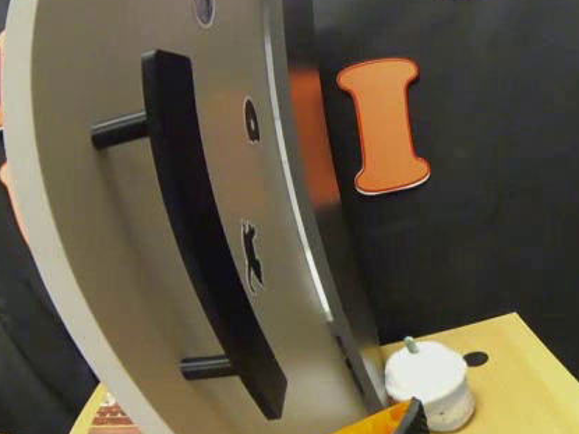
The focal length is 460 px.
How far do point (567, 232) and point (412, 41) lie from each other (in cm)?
18.6

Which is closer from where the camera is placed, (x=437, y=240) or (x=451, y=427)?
(x=451, y=427)

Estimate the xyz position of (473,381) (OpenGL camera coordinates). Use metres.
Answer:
(0.097, -0.111, -0.227)

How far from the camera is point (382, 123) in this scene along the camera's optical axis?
267 mm

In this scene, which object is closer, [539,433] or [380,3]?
[539,433]

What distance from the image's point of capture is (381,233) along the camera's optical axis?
286 millimetres

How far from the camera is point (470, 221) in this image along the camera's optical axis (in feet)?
0.902

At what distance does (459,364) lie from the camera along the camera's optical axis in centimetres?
18.8

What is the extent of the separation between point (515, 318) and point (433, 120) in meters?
0.168

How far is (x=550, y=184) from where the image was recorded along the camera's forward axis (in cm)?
25.9

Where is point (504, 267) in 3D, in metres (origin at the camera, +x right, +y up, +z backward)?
(0.146, -0.041, -0.279)

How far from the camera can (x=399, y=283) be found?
0.959 ft

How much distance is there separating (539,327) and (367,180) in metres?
0.180

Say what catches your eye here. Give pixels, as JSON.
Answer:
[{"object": "door", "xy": [145, 177]}]

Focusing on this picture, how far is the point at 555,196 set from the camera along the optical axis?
26.0 cm

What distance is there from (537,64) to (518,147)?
2.61 inches

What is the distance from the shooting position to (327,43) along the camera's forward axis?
261 mm

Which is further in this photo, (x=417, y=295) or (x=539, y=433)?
(x=417, y=295)
